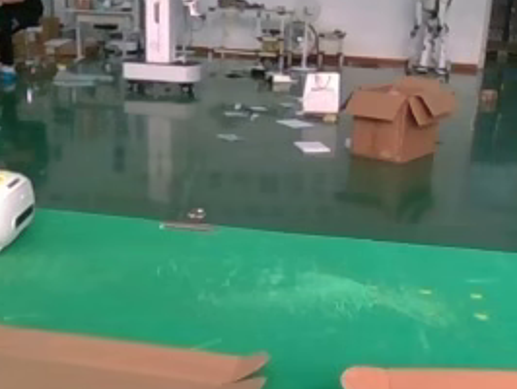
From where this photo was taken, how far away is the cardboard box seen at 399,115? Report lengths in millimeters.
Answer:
About 4019 millimeters from the camera.
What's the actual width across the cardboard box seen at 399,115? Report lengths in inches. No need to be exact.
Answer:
I'd put it at 21 inches.
